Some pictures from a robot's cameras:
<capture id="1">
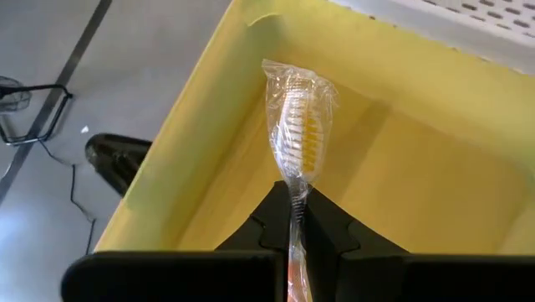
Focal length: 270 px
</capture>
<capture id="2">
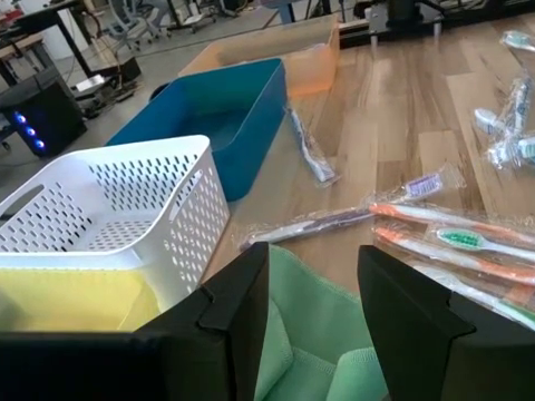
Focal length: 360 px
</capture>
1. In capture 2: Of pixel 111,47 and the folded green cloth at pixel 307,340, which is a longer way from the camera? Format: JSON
{"estimate": "pixel 111,47"}
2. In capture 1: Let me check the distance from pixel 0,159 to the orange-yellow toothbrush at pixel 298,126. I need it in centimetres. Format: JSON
{"estimate_cm": 191.8}
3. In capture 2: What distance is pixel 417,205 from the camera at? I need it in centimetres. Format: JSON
{"estimate_cm": 29.7}
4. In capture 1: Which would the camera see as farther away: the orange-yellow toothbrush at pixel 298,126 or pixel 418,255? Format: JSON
{"estimate": "orange-yellow toothbrush at pixel 298,126"}
